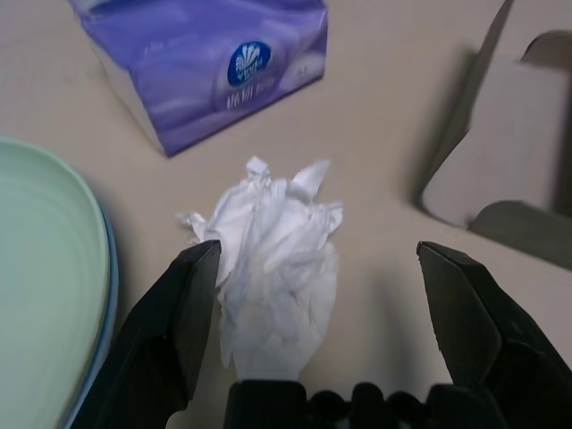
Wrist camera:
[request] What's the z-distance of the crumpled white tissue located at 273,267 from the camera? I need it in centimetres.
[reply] Close to 12.4 centimetres.
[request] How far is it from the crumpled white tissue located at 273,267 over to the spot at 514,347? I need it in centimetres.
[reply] I'd say 7.5 centimetres.
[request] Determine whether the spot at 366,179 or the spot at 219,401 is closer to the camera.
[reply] It looks like the spot at 219,401 is nearer.
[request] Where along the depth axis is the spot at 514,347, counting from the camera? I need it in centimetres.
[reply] Close to 6.9 centimetres.
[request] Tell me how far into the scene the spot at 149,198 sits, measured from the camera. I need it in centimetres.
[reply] 18.7 centimetres or so.
